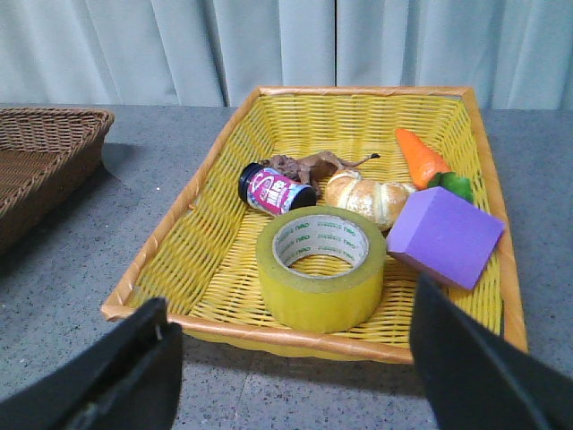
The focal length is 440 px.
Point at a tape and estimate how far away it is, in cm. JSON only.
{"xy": [305, 302], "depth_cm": 33.7}
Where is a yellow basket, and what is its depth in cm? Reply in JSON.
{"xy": [195, 262], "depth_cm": 41.0}
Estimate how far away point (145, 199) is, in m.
0.556
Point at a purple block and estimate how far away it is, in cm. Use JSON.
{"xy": [440, 235], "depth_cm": 34.0}
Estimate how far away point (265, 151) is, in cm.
58.1
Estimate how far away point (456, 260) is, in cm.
33.8
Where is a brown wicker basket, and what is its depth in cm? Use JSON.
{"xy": [50, 145], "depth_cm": 64.8}
